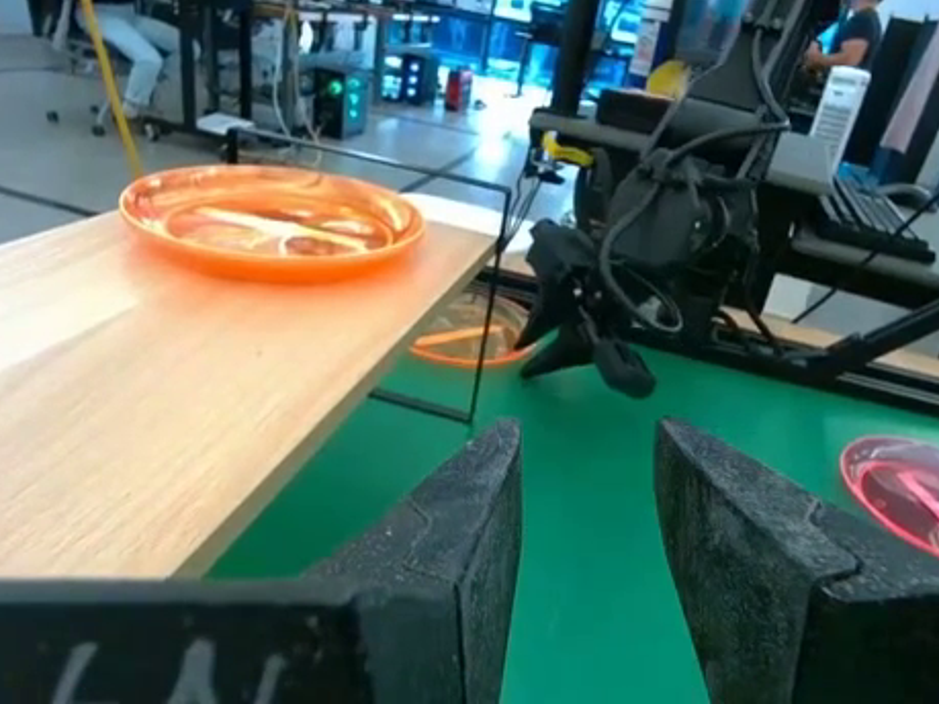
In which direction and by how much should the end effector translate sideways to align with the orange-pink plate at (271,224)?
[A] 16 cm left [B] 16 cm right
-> A
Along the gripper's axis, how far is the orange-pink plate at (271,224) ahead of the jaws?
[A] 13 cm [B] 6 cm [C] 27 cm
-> C
